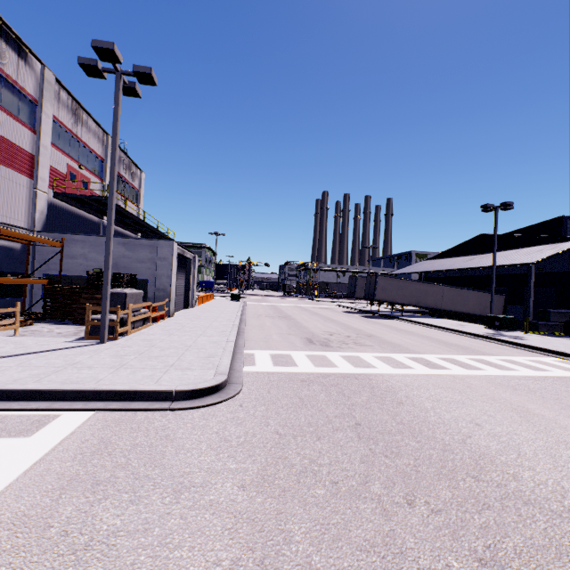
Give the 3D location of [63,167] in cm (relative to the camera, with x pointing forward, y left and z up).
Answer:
(1967, 1528, 808)

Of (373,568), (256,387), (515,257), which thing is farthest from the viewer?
(515,257)

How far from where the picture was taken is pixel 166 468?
397cm

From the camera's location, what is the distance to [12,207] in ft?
51.4

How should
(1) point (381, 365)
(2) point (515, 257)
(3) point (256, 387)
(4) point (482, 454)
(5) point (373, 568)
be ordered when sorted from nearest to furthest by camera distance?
(5) point (373, 568) → (4) point (482, 454) → (3) point (256, 387) → (1) point (381, 365) → (2) point (515, 257)

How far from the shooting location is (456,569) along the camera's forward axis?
108 inches

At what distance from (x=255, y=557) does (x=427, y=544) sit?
1.81 metres

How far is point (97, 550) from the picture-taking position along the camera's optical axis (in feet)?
8.95

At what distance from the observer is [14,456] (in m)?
4.06

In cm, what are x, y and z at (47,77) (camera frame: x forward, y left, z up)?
(1741, 1450, 1270)

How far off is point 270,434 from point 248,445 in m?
0.53

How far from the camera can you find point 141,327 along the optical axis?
13234 mm

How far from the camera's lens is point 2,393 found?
18.7 feet

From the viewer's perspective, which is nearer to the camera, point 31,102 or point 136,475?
point 136,475

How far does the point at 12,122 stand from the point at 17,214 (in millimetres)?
4818

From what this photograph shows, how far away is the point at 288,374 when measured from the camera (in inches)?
338

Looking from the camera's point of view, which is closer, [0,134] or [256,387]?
[256,387]

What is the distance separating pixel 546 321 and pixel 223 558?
2917 centimetres

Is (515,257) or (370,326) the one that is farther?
(515,257)

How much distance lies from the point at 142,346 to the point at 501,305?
36.7 meters

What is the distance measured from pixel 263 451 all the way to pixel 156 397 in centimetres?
287

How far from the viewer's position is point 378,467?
4.28m

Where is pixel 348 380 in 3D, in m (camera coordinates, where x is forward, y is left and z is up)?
(8.31, -1.86, -2.79)
